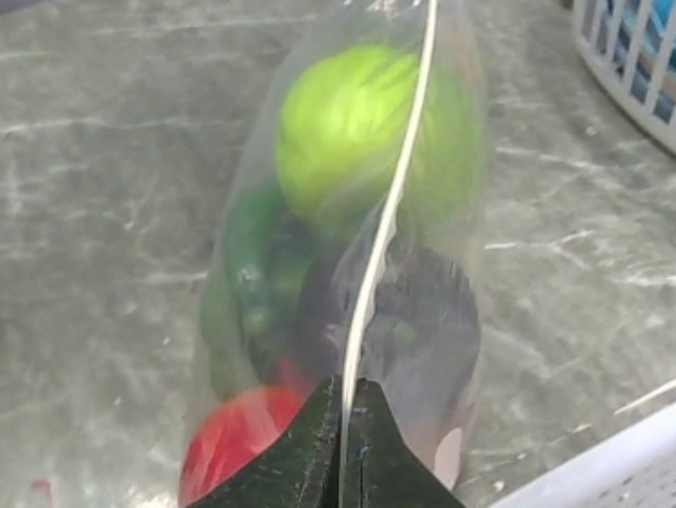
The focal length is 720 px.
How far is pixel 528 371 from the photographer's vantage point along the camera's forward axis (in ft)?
1.290

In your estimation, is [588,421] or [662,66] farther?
[662,66]

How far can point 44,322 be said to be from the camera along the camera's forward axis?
44.3cm

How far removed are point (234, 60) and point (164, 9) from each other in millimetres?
90

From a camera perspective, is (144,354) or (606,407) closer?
(606,407)

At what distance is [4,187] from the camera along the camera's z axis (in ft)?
1.667

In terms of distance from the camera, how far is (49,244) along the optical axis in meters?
0.477

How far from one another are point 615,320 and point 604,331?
0.010m

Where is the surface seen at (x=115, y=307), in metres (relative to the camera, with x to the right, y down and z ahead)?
(-0.137, 0.033, 0.444)

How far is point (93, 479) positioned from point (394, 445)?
0.327 m

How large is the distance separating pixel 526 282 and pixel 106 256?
0.266 m

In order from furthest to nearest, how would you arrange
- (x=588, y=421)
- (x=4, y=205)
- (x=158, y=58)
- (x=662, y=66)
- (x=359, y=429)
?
(x=158, y=58) → (x=4, y=205) → (x=662, y=66) → (x=588, y=421) → (x=359, y=429)

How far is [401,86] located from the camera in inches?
10.15

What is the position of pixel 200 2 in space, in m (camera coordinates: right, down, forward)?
(-0.111, -0.203, 0.601)

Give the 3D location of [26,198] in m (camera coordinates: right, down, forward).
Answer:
(-0.213, -0.037, 0.501)

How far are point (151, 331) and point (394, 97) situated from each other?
24.2 centimetres

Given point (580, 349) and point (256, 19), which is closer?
point (580, 349)

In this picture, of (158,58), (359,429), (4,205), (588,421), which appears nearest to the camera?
(359,429)

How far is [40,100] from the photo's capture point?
553 millimetres

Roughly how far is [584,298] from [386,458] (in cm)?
34.7

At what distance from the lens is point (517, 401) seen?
1.260ft

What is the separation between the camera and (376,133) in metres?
0.251

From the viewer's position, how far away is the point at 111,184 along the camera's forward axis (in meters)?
0.500
